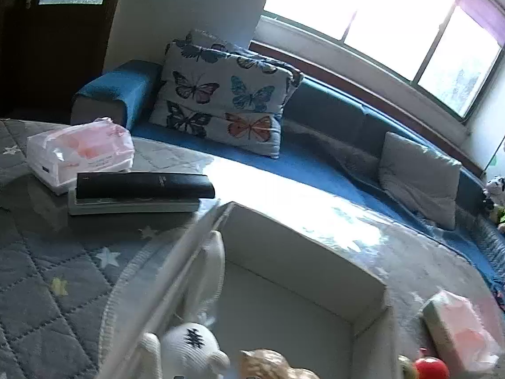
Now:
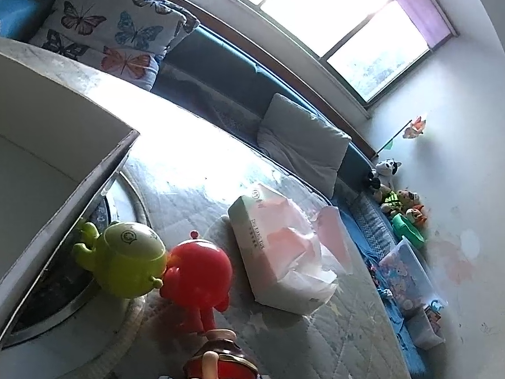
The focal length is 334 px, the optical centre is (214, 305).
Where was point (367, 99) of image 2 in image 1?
[462, 115]
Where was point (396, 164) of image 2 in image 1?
[503, 180]
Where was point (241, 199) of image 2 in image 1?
[431, 302]
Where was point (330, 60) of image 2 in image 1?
[420, 83]
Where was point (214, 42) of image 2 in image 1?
[320, 90]
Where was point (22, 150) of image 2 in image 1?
[293, 294]
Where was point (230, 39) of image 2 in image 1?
[333, 84]
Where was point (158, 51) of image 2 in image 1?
[276, 111]
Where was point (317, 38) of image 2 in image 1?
[403, 63]
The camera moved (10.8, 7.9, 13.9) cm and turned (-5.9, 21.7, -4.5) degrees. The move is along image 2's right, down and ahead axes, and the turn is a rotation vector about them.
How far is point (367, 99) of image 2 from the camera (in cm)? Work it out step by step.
In image 1: (462, 115)
Lens distortion: too large to triangulate
Estimated depth: about 236.4 cm
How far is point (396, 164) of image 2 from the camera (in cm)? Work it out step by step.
In image 1: (503, 180)
Lens distortion: too large to triangulate
Estimated depth: about 204.4 cm
